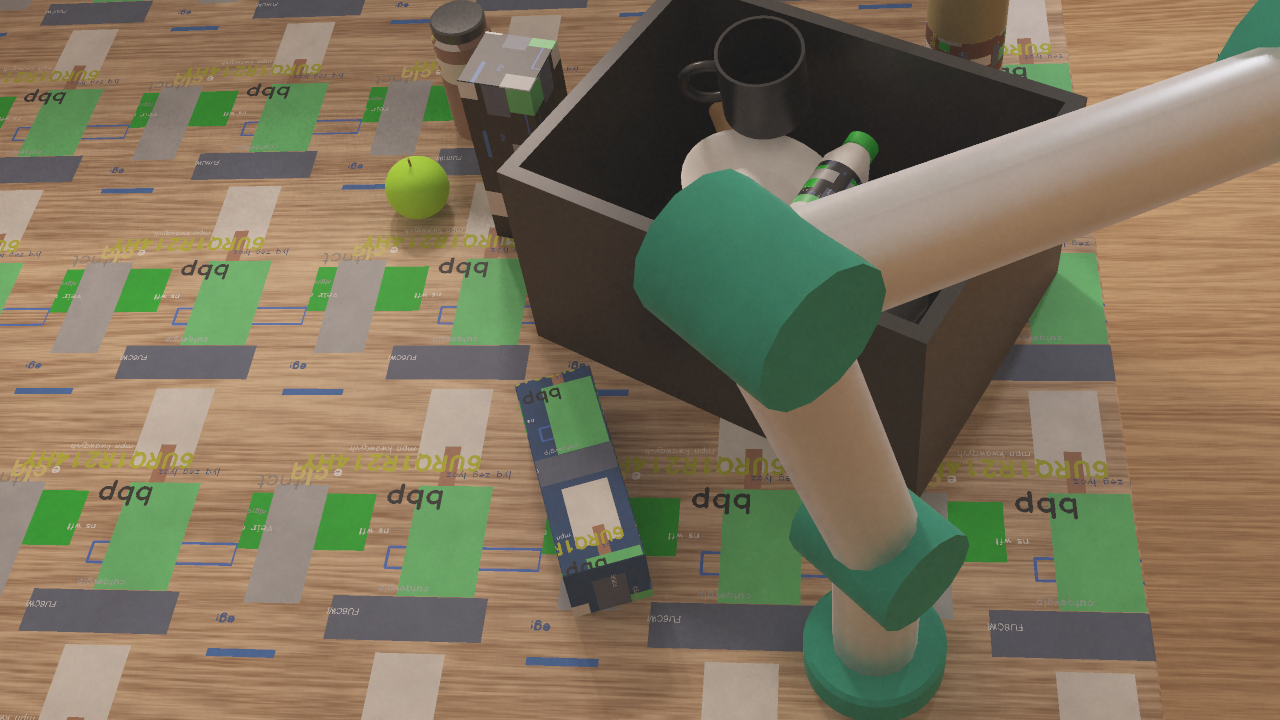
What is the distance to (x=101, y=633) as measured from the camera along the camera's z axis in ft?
4.141

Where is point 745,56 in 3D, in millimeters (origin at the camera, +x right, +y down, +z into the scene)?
(97, -278, 1346)

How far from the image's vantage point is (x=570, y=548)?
3.890ft

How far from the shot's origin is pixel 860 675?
1.126 meters

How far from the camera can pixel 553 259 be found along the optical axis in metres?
1.299

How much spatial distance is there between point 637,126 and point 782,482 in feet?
1.222

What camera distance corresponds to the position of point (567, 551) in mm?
1184

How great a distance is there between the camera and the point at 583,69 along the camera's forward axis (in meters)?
1.655

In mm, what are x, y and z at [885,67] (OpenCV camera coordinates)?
(219, -261, 1313)

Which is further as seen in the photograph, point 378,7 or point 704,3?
point 378,7

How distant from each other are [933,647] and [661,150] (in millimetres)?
579

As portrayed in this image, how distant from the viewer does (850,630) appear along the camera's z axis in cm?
108.2

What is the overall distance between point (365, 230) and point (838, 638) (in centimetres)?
69.7

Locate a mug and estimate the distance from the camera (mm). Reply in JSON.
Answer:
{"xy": [757, 62], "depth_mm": 1358}

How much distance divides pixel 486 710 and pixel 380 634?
0.394ft

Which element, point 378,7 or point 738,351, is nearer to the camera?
point 738,351

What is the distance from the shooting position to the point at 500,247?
149.7 cm

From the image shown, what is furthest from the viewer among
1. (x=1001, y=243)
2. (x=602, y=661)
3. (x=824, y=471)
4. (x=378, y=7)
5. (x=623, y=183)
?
(x=378, y=7)
